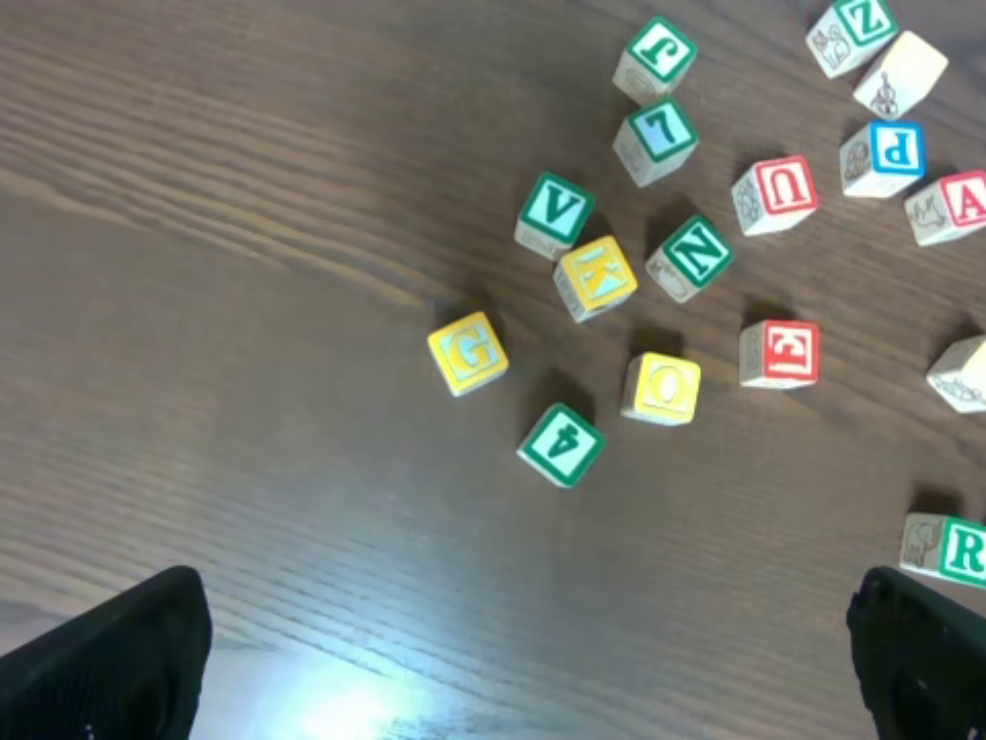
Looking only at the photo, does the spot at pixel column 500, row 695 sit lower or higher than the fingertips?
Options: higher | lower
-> lower
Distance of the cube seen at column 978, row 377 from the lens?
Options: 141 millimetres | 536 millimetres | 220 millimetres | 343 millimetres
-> 343 millimetres
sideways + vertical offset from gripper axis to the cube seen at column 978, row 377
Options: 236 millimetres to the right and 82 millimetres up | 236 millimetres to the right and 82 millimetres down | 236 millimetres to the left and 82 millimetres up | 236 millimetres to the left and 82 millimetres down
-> 236 millimetres to the right and 82 millimetres down
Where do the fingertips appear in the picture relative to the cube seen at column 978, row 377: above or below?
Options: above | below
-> below
